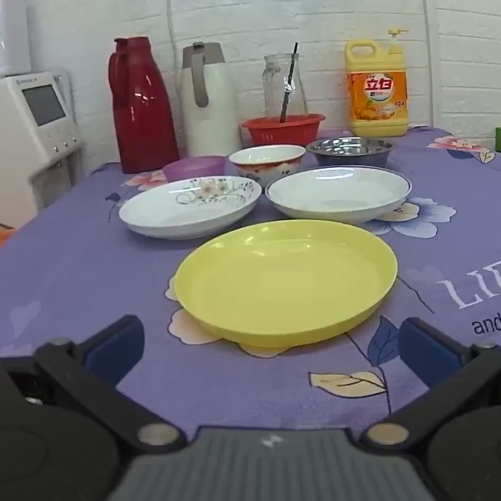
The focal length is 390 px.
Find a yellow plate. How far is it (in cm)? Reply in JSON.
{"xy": [290, 282], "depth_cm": 32.8}
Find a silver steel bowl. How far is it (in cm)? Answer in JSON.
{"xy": [325, 156], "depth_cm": 57.1}
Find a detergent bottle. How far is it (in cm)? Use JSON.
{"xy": [378, 71], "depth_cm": 84.1}
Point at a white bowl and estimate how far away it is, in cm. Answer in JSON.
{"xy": [351, 194], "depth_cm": 49.8}
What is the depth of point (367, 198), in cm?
48.3
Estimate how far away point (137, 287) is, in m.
0.345
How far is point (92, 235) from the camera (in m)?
0.477
